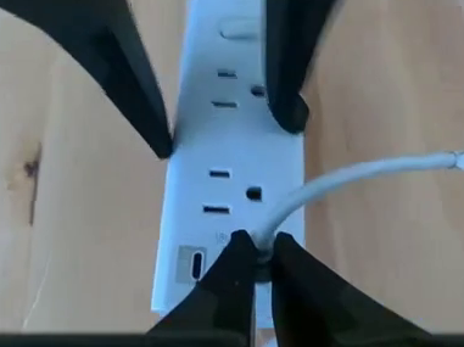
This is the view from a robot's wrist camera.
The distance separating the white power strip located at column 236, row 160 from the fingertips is 4 centimetres.
